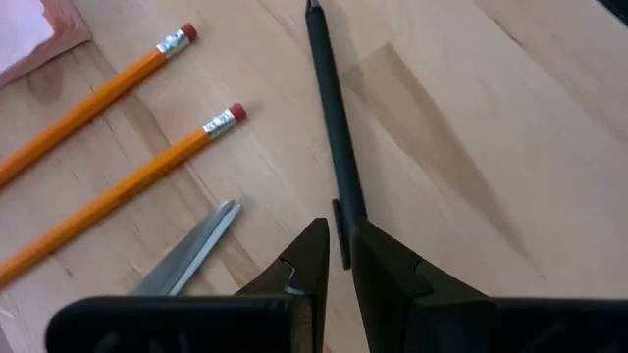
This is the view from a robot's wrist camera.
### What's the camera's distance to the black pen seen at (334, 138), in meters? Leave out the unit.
0.139

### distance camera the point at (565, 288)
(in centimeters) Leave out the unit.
12.8

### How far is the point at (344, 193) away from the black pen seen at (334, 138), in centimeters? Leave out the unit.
2.5

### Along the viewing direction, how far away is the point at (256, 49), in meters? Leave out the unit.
0.153

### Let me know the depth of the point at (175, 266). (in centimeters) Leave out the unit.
13.0

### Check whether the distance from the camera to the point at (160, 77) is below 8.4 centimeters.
no

